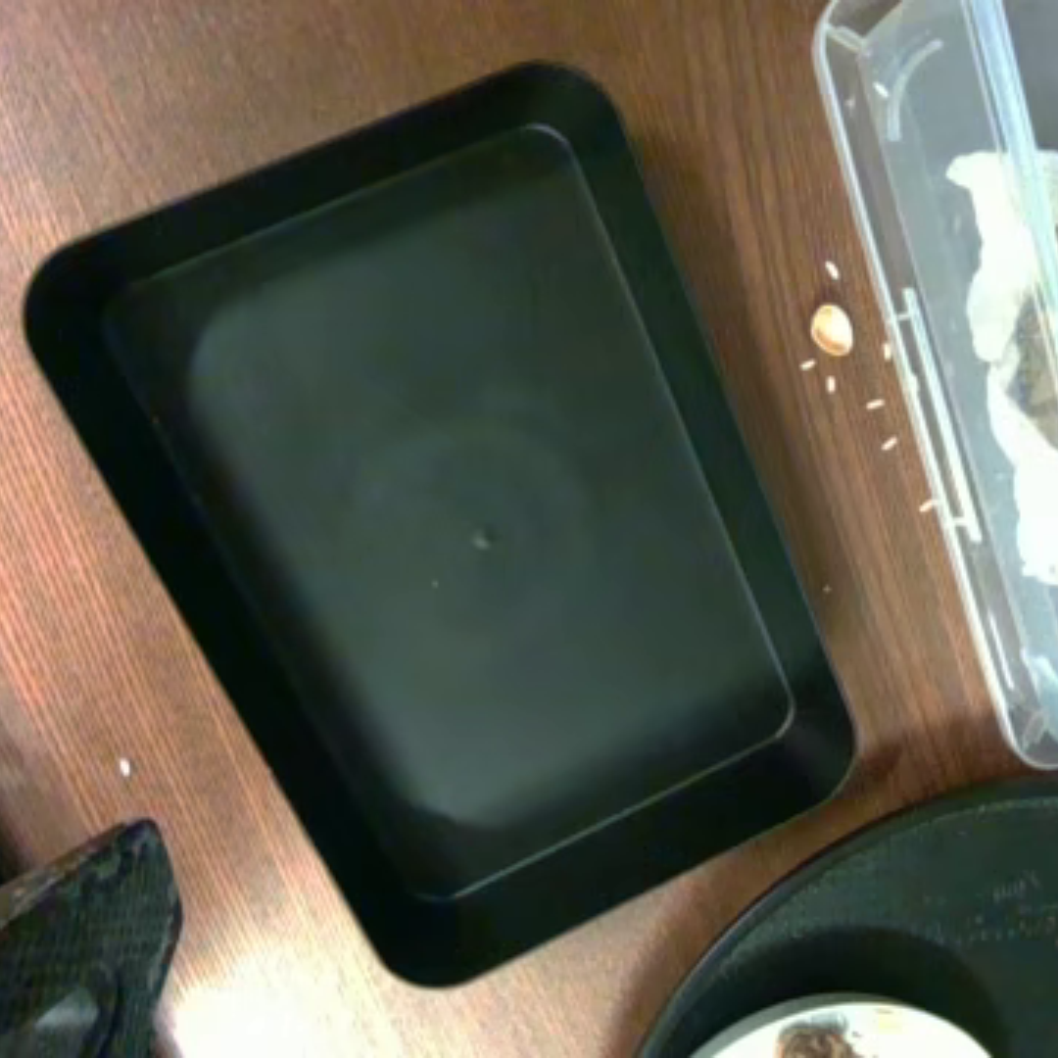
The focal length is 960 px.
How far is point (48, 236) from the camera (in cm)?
30.3
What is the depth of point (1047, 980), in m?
0.438
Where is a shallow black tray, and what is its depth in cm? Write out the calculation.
Location: (371, 354)
Edge pixels: (295, 156), (595, 913)
Size in pixels = sqrt((595 - 295)**2 + (913 - 156)**2) = 814 px
True size ~ 28.3 cm
Depth = focal length * true size / size in pixels = 960 * 28.3 / 814 = 33.4 cm
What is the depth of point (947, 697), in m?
0.402
